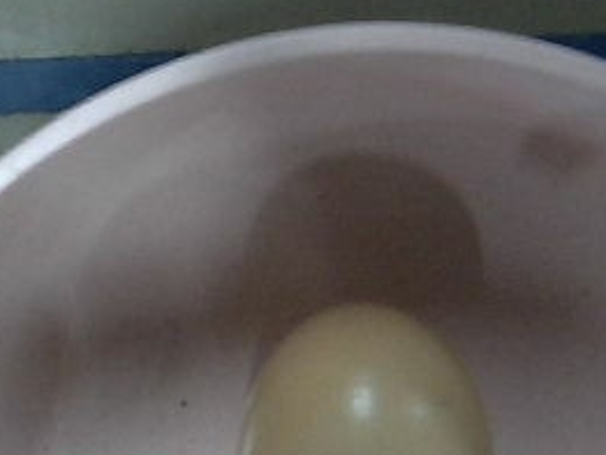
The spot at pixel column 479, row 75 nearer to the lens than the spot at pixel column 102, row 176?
yes

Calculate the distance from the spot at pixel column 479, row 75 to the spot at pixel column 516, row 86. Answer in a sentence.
As the crow flies, the spot at pixel column 479, row 75 to the spot at pixel column 516, row 86 is 0.5 cm.

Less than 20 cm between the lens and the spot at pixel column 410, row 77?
yes

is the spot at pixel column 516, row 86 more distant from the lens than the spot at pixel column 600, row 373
no

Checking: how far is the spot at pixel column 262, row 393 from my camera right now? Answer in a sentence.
By my estimate, the spot at pixel column 262, row 393 is 18.3 cm from the camera.

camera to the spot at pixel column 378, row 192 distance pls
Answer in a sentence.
From the lens, the spot at pixel column 378, row 192 is about 18.8 cm away.

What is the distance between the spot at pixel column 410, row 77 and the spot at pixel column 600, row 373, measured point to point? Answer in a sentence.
The spot at pixel column 410, row 77 and the spot at pixel column 600, row 373 sit about 7.1 cm from each other.

